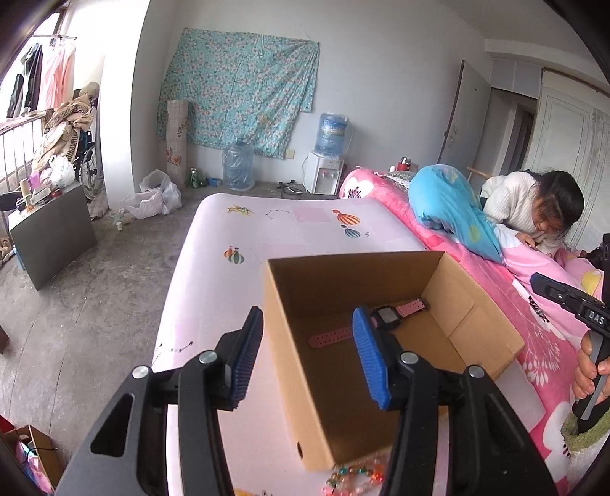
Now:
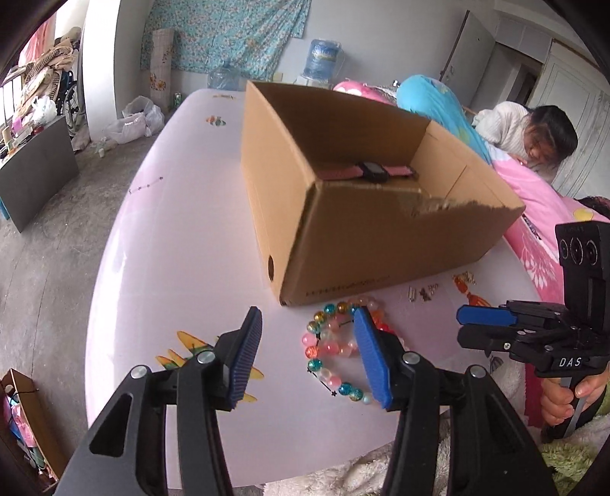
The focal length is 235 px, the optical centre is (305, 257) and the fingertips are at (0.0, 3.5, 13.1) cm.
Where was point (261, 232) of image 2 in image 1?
[289, 415]
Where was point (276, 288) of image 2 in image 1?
[305, 462]
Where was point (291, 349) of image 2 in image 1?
out of view
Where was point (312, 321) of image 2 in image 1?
[329, 478]
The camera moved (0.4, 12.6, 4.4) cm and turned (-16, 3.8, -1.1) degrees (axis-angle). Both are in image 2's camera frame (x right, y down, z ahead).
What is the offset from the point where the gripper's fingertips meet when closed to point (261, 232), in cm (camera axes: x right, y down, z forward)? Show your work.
In image 1: (289, 415)
Lens distortion: too large to triangulate
Depth ≈ 19.2 cm
Right of the camera = (x - centre x) · depth / focal length = (261 - 305) · 19.2 / 235 = -3.6 cm
Down from the camera = (y - centre y) · depth / focal length = (232 - 257) · 19.2 / 235 = -2.0 cm
From the fingertips = (right, down, depth) - fingertips = (-3.6, -2.0, 19.2) - (0.0, 3.5, 13.1) = (-3.6, -5.5, 6.1) cm
Between the fingers? no
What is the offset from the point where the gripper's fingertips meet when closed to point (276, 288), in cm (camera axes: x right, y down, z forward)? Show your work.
In image 1: (305, 462)
Lens distortion: too large to triangulate
Depth ≈ 17.1 cm
Right of the camera = (x - centre x) · depth / focal length = (276 - 305) · 17.1 / 235 = -2.1 cm
Down from the camera = (y - centre y) · depth / focal length = (288 - 257) · 17.1 / 235 = 2.3 cm
From the fingertips = (right, down, depth) - fingertips = (-2.1, 2.3, 17.1) - (0.0, 3.5, 13.1) = (-2.1, -1.2, 4.0) cm
Between the fingers? no
